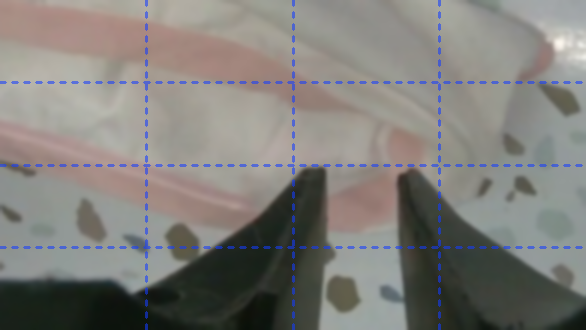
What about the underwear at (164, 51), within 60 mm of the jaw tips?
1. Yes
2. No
2.
